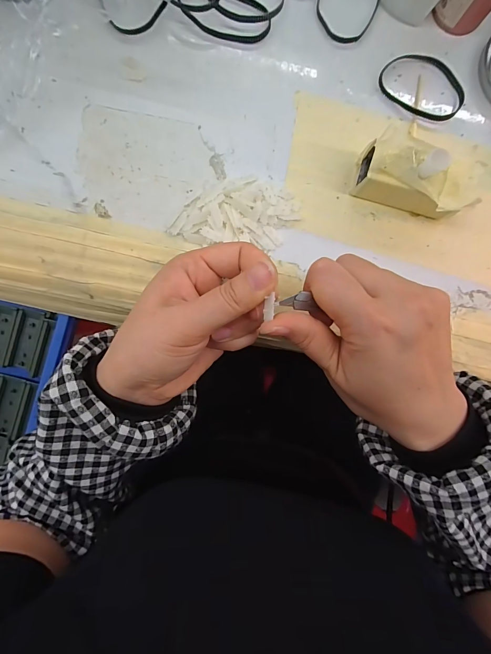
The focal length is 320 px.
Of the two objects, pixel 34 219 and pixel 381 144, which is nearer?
pixel 381 144

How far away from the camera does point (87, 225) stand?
244 millimetres

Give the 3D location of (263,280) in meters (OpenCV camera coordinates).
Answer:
(0.009, -0.024, 0.161)

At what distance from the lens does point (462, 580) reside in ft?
0.811

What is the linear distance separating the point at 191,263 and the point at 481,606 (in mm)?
323

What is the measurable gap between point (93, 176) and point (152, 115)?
0.218ft

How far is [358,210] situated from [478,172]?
8.3 cm

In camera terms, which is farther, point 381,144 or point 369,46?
point 369,46

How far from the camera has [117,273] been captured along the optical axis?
9.42 inches

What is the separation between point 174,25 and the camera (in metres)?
0.245

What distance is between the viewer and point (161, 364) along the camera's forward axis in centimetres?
16.9

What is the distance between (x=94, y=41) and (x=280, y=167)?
17.1 centimetres

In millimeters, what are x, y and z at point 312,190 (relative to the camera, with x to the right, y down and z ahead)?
(54, -110, 255)

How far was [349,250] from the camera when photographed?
25.6 centimetres

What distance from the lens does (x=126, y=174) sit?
24.8 cm

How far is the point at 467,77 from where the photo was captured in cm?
26.3

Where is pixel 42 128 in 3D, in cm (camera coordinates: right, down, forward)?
(-15.6, -15.3, 24.3)

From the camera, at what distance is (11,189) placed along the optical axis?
242mm

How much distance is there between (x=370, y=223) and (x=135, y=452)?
0.798ft

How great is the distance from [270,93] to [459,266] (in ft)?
0.687
